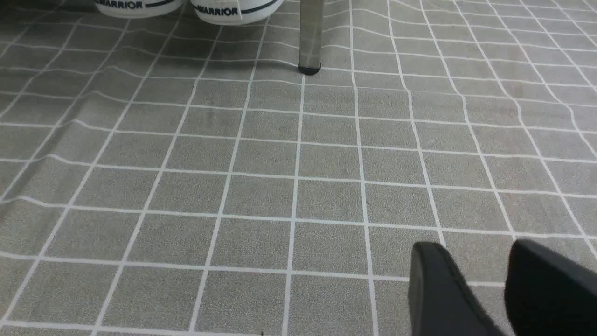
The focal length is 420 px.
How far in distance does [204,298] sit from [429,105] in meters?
0.226

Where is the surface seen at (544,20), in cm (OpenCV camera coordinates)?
(26.1, -16.1, 45.1)

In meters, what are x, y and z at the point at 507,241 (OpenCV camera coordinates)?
(0.119, 0.040, 0.242)

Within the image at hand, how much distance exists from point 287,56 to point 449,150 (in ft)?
0.555

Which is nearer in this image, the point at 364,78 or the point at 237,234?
the point at 237,234

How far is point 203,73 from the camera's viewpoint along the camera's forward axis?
0.358 meters

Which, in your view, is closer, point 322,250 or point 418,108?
point 322,250

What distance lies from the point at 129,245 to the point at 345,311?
0.396 ft

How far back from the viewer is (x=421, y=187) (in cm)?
27.0

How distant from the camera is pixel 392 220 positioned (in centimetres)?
25.0

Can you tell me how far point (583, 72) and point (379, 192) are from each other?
0.832 ft

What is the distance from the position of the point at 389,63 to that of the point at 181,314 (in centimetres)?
27.7

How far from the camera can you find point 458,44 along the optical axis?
1.338 feet

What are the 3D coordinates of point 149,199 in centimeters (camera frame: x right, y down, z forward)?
(-9.0, 1.7, 25.5)

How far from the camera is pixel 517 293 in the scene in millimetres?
115

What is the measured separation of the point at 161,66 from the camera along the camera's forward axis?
14.31 inches

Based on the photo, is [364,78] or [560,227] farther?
[364,78]

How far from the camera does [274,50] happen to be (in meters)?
0.390

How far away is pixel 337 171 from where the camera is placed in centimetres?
27.8

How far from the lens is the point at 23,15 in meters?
0.433

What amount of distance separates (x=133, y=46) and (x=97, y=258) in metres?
0.230
